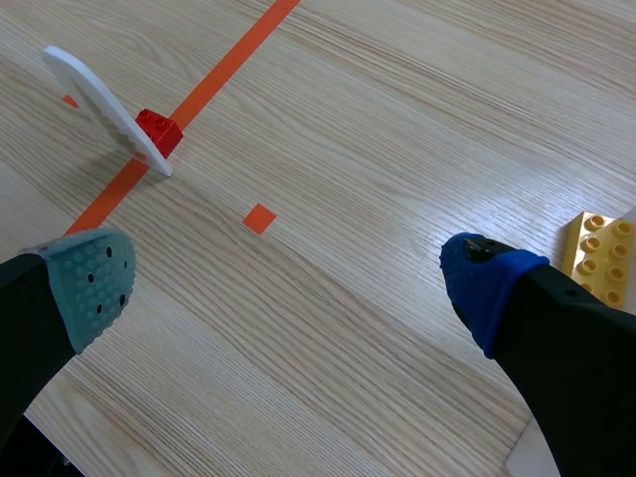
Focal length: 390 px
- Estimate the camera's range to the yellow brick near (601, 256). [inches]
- Roughly 10.0 in
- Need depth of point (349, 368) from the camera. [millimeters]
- Roughly 265 mm
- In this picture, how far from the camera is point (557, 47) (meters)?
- Roughly 0.329 m
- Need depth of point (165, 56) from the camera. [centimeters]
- Roughly 35.7 cm
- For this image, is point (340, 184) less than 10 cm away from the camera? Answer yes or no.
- No
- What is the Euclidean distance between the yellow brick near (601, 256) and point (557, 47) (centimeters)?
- Roughly 19.2 cm
